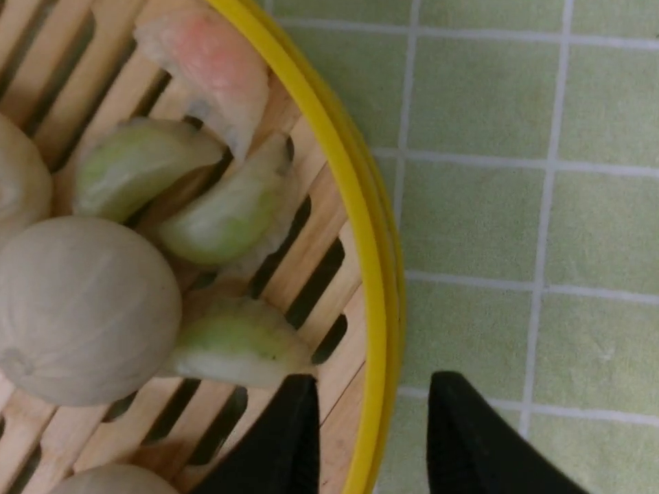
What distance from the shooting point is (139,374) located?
0.163 meters

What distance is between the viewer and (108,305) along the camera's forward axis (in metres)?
0.155

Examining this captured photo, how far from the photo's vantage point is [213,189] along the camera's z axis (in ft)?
0.587

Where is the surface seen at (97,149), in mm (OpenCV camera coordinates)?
(-67, -28, 183)

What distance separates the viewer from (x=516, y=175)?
200mm

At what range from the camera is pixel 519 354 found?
0.202 metres

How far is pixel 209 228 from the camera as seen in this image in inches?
6.79

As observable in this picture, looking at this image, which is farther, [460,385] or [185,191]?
[185,191]

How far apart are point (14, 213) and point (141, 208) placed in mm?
35

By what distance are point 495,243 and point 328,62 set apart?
81 millimetres

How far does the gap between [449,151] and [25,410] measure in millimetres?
158

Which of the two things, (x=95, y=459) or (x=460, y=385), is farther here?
(x=95, y=459)

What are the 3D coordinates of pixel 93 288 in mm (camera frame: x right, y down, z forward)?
(-58, 10, 154)

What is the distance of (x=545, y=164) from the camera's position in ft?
0.651

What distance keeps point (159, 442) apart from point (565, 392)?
13.0 cm

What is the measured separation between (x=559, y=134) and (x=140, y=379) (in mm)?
145

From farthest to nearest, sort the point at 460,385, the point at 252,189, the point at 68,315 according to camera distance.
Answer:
the point at 252,189
the point at 68,315
the point at 460,385

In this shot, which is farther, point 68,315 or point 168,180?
point 168,180

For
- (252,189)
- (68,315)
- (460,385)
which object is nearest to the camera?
(460,385)

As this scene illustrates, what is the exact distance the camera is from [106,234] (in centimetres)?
16.3

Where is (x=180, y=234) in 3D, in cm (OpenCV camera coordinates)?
(-4.2, -0.4, 17.6)

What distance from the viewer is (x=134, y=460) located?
0.195m

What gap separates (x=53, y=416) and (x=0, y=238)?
5.8cm
